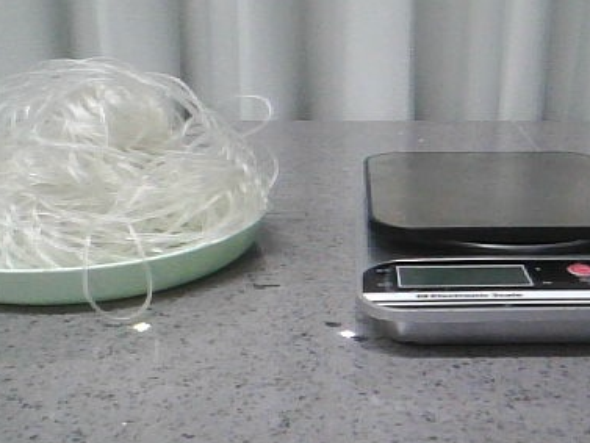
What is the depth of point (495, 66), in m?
0.783
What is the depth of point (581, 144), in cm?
83.4
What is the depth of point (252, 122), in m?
0.765
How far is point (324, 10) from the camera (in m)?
0.797
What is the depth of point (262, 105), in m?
0.761
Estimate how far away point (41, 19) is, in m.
0.754
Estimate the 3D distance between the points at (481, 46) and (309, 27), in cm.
18.0
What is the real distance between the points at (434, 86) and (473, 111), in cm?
5.0
